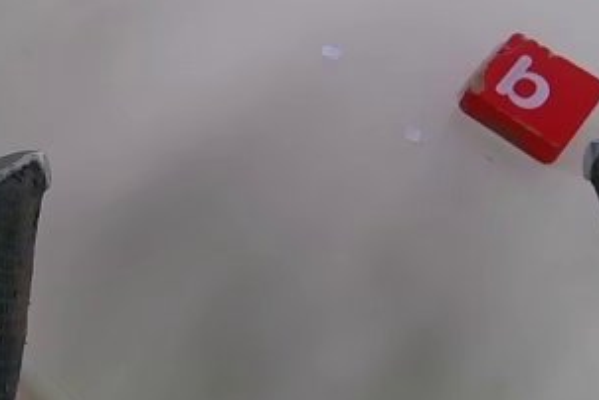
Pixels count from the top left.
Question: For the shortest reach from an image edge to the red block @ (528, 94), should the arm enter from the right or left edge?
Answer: Right.

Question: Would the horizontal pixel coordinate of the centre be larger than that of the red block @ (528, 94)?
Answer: No.

